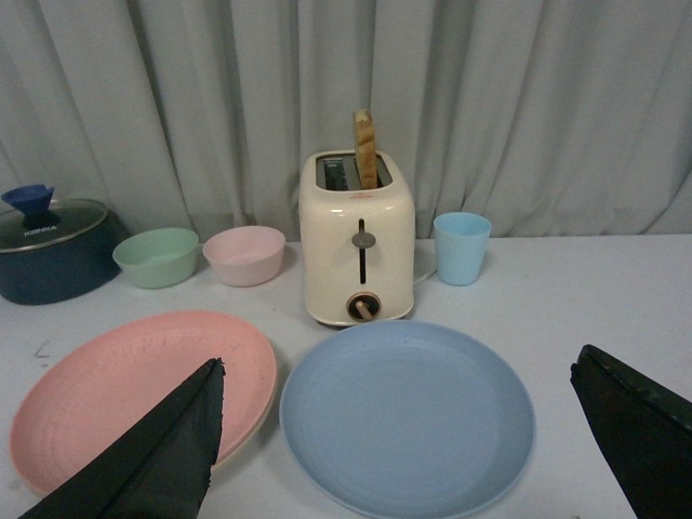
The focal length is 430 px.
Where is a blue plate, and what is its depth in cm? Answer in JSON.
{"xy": [407, 418], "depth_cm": 40.1}
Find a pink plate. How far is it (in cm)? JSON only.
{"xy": [106, 384], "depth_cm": 44.5}
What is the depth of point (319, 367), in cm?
44.6
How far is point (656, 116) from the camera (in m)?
0.601
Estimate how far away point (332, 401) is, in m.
0.421
